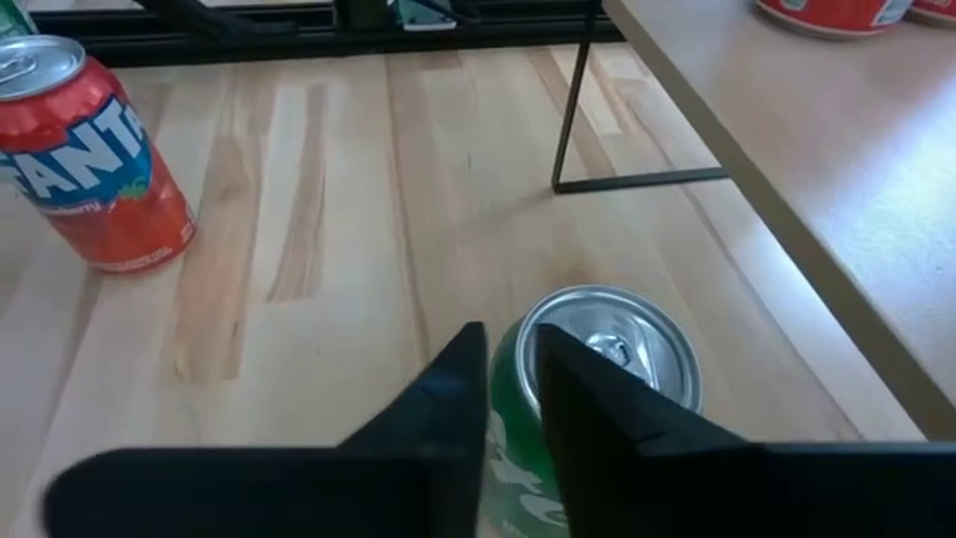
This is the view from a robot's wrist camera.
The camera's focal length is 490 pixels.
Prompt: Suppose this photo were printed on window glass so it reads correctly from indoors. Seen from indoors, is the green can located at (605, 316) to the right or left of the tall can located at (81, 162)?
Response: Right

Prompt: If the green can located at (605, 316) drifted to the left in the image, would it gain clearance from the tall can located at (81, 162)?
Response: No

Prompt: Towing the tall can located at (81, 162) and the green can located at (605, 316) away from the lens together, is the tall can located at (81, 162) the trailing one?
Response: No

Prompt: Relative to the tall can located at (81, 162), does the green can located at (605, 316) belong to the background or the foreground of the shot?
Response: The foreground

